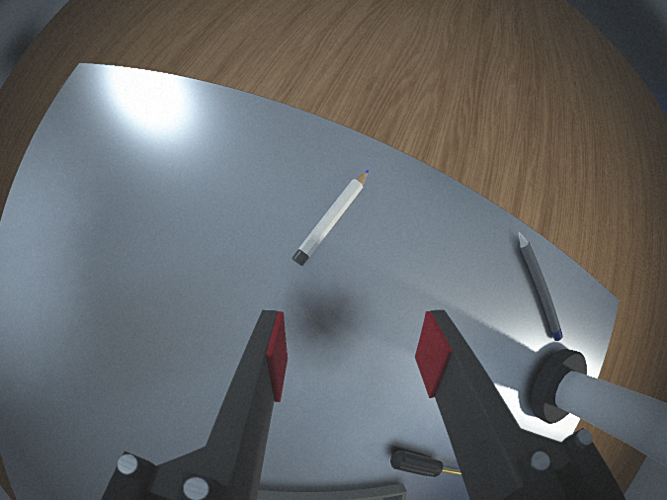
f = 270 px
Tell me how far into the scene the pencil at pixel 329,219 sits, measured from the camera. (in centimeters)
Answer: Depth: 20.9 cm.
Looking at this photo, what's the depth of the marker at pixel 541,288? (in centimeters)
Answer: Depth: 21.6 cm.
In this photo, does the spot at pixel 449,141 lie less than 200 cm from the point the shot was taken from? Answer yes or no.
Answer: yes
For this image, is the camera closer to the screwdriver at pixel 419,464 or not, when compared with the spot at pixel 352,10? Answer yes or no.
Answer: yes
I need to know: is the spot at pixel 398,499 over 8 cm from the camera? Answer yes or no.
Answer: yes
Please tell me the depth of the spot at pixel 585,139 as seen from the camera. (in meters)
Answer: I'd estimate 1.084 m.
